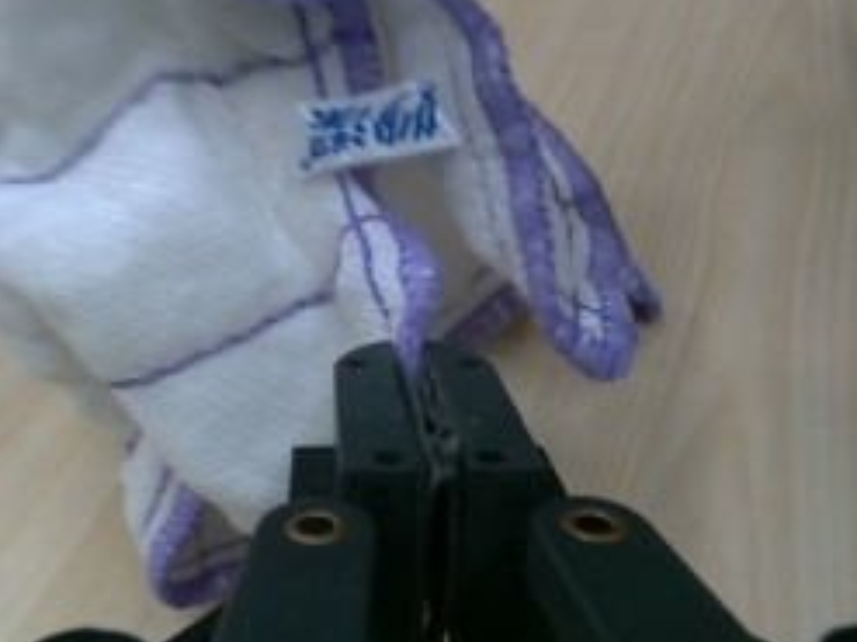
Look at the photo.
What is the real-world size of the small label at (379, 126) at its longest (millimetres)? 24
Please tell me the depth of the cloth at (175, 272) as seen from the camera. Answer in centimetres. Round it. 13
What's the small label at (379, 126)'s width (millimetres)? 12
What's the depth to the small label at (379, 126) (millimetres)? 134
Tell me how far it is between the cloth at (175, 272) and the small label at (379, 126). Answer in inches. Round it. 2
